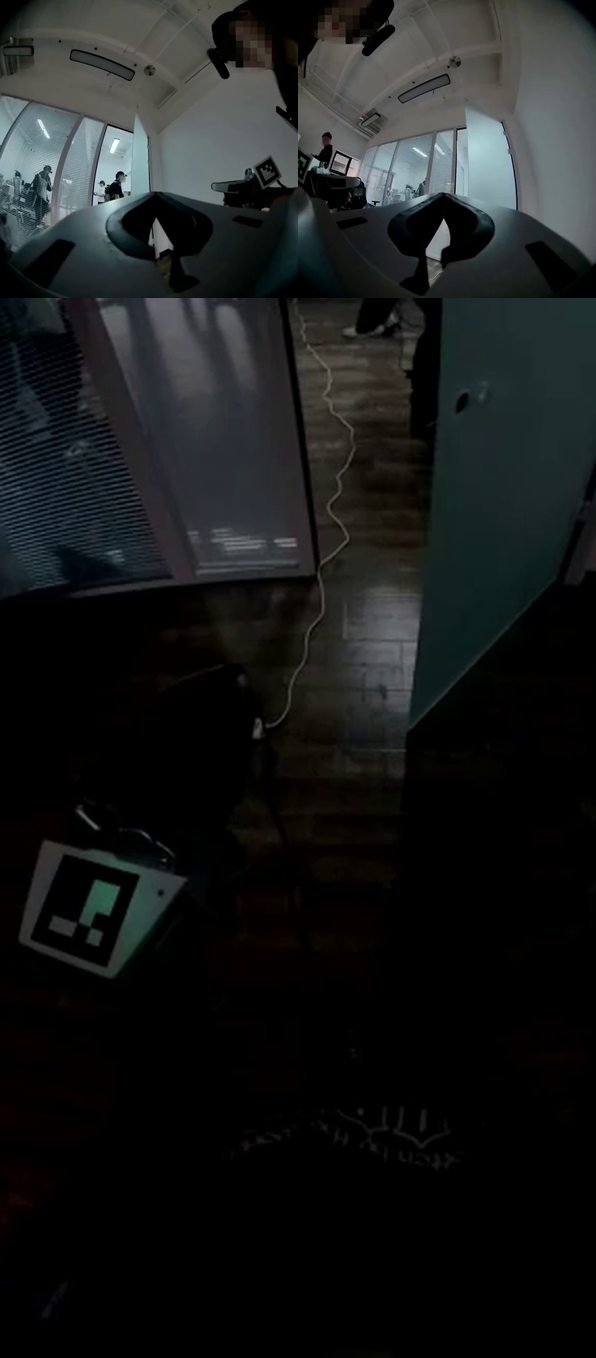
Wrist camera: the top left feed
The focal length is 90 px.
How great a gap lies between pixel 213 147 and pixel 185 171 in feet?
1.718

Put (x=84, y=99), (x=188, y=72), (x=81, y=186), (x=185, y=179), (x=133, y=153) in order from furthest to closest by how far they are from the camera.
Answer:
(x=188, y=72)
(x=84, y=99)
(x=185, y=179)
(x=81, y=186)
(x=133, y=153)

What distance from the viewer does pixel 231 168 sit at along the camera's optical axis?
2.251ft

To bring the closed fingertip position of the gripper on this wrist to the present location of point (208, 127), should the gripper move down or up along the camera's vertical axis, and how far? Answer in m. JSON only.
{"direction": "up", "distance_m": 0.349}

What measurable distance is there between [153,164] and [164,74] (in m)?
2.040

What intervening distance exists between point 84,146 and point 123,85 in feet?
6.429

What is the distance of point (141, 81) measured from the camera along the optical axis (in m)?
2.006

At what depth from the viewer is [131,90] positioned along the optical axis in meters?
2.223

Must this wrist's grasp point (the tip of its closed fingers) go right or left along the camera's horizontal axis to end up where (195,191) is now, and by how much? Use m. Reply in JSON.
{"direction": "right", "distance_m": 0.581}

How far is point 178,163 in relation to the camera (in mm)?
1355

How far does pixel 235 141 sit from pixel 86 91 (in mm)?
2681

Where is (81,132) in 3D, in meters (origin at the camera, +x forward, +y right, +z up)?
(1.194, -1.045, 0.253)

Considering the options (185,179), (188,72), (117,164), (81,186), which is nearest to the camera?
(81,186)

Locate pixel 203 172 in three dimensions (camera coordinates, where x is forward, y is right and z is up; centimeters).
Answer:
(96.7, 68.2, -30.2)

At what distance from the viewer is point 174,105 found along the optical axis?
207.0 centimetres

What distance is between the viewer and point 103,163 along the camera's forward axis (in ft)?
12.319

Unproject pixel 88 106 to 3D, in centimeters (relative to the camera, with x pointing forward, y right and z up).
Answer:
(139.3, -114.3, 77.5)

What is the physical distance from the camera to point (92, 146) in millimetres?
1212

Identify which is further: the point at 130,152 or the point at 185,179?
the point at 130,152

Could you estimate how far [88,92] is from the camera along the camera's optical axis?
4.934ft

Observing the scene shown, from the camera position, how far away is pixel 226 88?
83.4 centimetres

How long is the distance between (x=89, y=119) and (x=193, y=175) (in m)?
1.876

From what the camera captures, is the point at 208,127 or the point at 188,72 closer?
the point at 208,127

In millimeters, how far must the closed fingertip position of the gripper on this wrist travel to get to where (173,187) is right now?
1392

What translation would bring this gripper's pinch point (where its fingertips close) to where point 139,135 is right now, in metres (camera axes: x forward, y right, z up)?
(0.991, -0.148, 0.225)

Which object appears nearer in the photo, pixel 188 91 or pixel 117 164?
pixel 188 91

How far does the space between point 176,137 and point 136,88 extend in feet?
5.954
